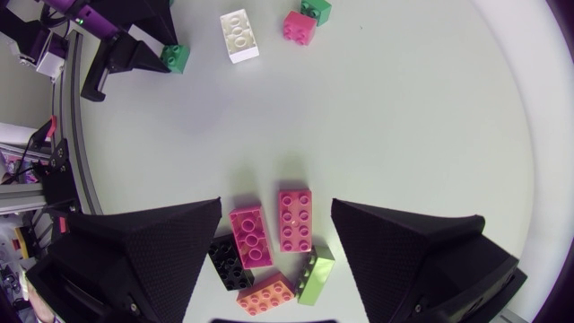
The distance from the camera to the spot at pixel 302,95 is 21.3 cm.
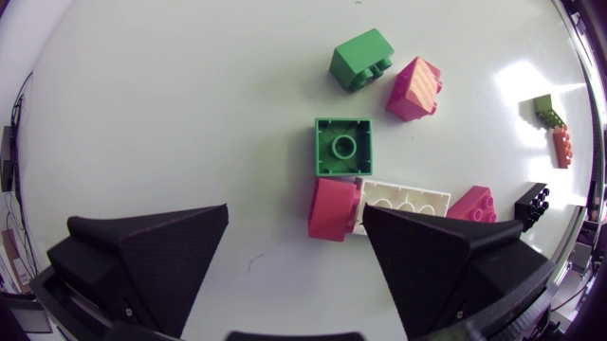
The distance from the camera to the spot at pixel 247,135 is 13.8 cm.
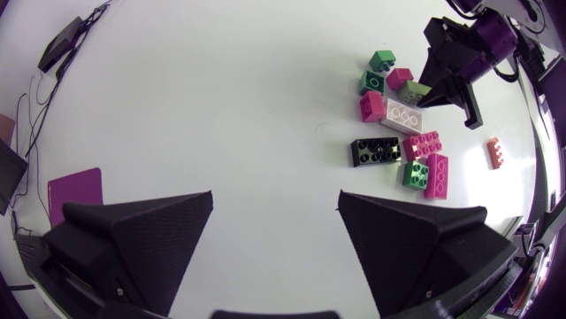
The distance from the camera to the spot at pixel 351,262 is 20.3 cm.
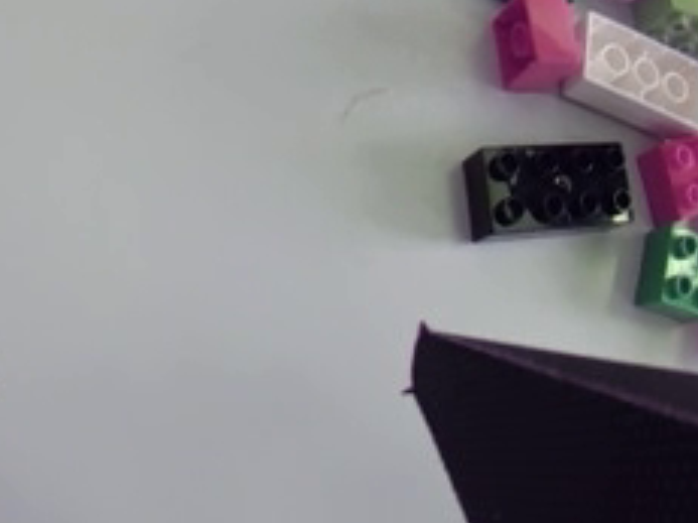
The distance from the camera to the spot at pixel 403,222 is 24.9 cm.
